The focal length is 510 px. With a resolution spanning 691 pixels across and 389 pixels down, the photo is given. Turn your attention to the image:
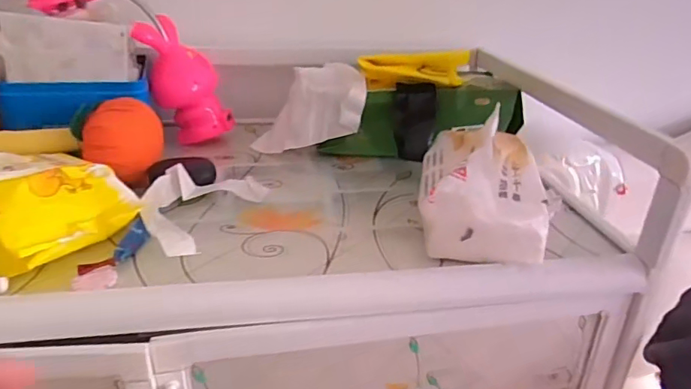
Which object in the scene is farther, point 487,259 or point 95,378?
point 487,259

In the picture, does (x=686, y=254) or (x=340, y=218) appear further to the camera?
(x=686, y=254)

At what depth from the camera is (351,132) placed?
1.808 ft

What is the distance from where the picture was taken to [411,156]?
519 millimetres

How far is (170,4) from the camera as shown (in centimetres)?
155.4

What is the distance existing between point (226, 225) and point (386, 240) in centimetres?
13.7

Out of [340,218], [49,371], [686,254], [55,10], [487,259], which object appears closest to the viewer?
[49,371]

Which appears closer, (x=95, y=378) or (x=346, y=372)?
(x=95, y=378)

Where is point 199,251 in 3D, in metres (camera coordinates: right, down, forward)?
(-0.114, 0.044, 0.395)

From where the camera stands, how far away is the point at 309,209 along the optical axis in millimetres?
460

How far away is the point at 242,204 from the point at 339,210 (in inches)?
3.47

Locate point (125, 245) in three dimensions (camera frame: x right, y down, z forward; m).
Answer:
(-0.168, 0.039, 0.387)

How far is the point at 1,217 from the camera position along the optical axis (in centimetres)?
34.1

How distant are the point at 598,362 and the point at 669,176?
0.172 meters

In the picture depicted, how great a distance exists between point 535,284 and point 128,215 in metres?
0.320

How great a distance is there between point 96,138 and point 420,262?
303 millimetres

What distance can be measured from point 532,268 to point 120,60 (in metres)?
0.424

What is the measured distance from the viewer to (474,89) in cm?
55.2

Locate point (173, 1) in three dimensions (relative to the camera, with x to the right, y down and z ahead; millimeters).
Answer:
(-535, -600, 1576)

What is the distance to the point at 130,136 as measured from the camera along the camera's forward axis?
0.463 metres

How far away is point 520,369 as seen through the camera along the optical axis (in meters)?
0.418

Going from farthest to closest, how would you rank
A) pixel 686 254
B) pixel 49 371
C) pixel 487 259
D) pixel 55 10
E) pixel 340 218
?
pixel 686 254 → pixel 55 10 → pixel 340 218 → pixel 487 259 → pixel 49 371

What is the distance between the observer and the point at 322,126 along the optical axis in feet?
1.801
